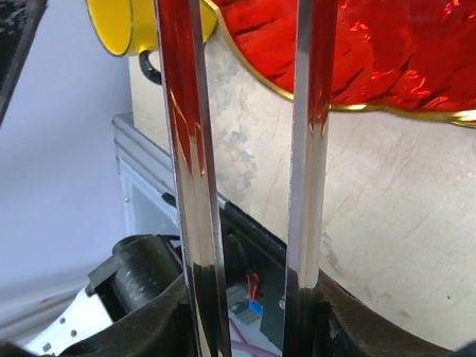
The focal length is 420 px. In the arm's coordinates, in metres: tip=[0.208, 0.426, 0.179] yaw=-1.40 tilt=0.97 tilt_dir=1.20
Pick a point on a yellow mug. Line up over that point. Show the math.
Yellow mug: at (119, 3)
Where the gripper would land: (472, 174)
Offset right in the image ~ -0.304 m
Offset up in the image ~ 0.096 m
Image right, in the arm's axes = (cos(yaw), sin(yaw)) = (cos(-1.40), sin(-1.40)) = (0.170, -0.985)
Image up, in the arm's axes = (-sin(yaw), cos(yaw)) = (0.985, 0.170)
Move = offset right * image right + offset up * image up = -0.304 * (0.170, -0.985) + 0.096 * (0.985, 0.170) = (0.043, 0.316) m
Target = tip + move = (0.208, 0.426) + (0.043, 0.316) = (0.251, 0.742) m
Length of the move = sqrt(0.043**2 + 0.316**2) = 0.319 m
Already lined up (within 0.02 m)? 0.319 >= 0.02, so no
